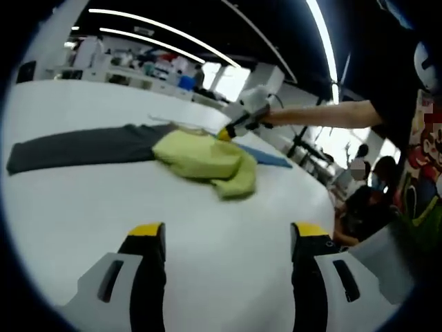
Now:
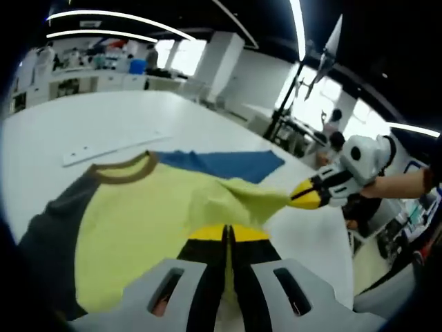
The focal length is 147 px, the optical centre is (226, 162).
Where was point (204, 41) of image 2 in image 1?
[248, 70]
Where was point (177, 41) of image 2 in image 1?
[223, 66]
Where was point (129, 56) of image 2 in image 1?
[178, 71]
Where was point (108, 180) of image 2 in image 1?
[182, 130]
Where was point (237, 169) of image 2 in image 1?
[253, 153]
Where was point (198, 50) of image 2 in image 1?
[242, 79]
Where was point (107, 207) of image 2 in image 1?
[181, 135]
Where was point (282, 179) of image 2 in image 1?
[283, 170]
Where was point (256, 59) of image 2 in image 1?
[294, 93]
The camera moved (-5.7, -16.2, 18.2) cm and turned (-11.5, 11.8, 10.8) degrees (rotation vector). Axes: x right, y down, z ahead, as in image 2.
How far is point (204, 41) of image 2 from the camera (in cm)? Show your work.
Match in image 1: (248, 70)
Lens distortion: too large to triangulate
Depth ~ 374.5 cm
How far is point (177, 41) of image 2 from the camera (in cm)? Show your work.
Match in image 1: (223, 66)
Lens distortion: too large to triangulate
Depth ~ 403.1 cm
